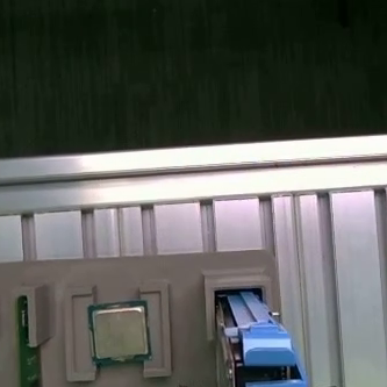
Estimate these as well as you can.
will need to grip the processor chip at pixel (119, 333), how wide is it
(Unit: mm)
35 mm

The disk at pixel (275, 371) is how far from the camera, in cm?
15.7 cm

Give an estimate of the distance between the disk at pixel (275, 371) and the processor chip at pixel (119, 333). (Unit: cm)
14.9 cm

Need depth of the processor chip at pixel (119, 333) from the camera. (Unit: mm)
279 mm

